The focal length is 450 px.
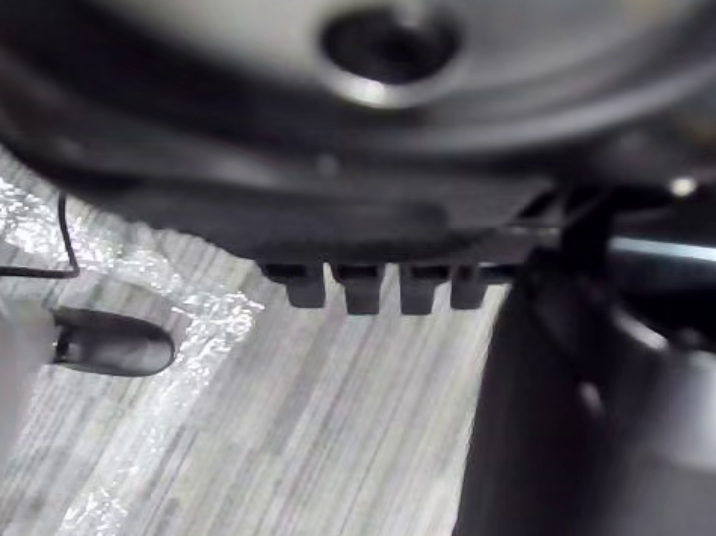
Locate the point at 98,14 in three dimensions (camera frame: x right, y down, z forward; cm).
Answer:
(-2.1, -2.1, 4.2)

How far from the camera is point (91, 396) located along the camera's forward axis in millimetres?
546

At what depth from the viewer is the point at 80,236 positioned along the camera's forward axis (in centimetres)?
56.0

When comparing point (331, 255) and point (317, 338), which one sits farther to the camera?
point (317, 338)

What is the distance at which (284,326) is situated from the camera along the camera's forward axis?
0.61m

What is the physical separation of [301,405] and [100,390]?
0.24m

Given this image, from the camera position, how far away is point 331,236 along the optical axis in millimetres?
68

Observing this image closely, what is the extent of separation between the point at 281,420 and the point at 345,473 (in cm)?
12.6

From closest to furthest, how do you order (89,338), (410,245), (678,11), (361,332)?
1. (678,11)
2. (410,245)
3. (89,338)
4. (361,332)

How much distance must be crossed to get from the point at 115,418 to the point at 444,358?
17.69 inches

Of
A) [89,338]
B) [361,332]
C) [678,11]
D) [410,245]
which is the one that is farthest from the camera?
[361,332]

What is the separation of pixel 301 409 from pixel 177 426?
15.4cm

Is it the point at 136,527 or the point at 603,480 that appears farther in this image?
the point at 136,527

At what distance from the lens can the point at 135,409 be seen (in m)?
0.56

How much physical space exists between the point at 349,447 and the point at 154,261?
357 mm

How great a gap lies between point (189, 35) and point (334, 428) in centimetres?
63.7

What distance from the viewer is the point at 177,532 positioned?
558 millimetres

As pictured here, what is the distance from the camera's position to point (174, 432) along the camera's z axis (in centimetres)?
56.4

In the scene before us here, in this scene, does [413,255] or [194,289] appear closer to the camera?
[413,255]

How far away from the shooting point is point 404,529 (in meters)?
0.66

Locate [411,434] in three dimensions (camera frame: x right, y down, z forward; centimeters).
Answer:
(8.3, 25.6, 66.6)

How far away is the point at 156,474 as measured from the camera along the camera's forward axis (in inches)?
21.92

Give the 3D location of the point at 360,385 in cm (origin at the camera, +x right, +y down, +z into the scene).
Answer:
(0.4, 17.2, 64.2)
